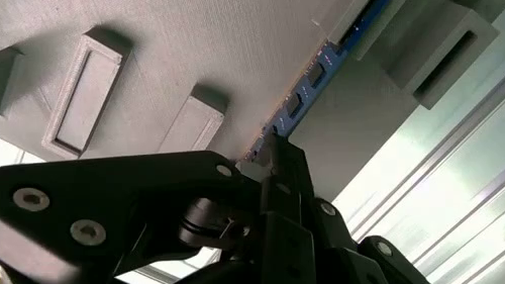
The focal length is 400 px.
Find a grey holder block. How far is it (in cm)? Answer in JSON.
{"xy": [102, 54], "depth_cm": 15.8}
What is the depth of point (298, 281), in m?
0.08
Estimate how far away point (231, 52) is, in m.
0.17
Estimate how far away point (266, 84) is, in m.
0.17
